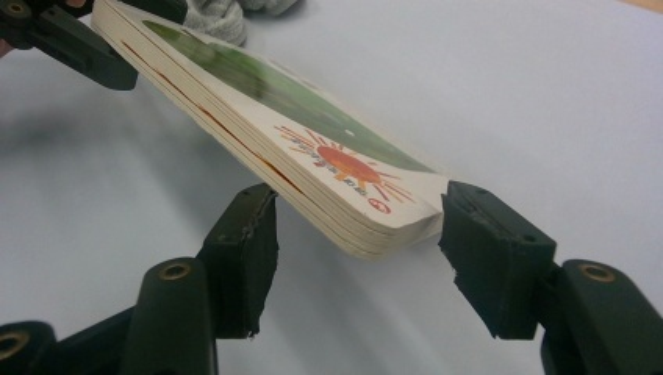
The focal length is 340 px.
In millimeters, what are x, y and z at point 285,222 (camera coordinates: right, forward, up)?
(-26, 195, -20)

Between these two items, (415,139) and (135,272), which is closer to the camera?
(135,272)

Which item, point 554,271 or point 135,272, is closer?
point 554,271

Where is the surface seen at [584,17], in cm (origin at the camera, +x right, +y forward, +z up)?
(20.5, 27.3, 13.7)

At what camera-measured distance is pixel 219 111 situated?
97mm

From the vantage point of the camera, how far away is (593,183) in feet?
0.61

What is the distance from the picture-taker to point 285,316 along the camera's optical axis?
164 millimetres

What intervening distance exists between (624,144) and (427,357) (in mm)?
173

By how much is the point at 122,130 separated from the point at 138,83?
56mm

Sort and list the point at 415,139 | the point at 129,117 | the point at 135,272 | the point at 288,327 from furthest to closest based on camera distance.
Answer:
the point at 129,117 > the point at 415,139 > the point at 135,272 > the point at 288,327

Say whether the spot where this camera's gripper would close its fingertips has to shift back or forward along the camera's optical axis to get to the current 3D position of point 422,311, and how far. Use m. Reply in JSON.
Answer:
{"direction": "forward", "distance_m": 0.047}

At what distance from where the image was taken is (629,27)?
0.26m

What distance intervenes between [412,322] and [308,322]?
0.05 metres

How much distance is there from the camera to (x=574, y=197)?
0.602 ft

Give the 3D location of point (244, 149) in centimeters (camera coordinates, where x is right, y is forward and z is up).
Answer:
(-2.4, 9.4, 1.0)

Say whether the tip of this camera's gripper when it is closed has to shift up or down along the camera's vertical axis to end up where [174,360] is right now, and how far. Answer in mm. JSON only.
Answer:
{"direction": "down", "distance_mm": 18}

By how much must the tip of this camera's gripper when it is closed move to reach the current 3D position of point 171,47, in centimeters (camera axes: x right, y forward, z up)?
(-6.8, 1.4, 5.9)

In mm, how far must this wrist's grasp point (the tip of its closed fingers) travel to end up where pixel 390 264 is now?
73

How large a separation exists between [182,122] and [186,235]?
98mm

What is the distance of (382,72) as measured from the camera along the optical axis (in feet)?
0.85

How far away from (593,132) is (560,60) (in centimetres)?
7.2

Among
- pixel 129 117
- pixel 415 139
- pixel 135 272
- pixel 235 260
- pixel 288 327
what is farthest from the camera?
pixel 129 117

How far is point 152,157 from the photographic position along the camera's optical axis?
23.6 centimetres

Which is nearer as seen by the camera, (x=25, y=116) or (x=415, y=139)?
(x=415, y=139)

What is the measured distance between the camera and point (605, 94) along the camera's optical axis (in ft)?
0.73

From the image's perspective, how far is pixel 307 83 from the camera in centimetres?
22.9

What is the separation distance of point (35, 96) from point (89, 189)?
5.69 inches
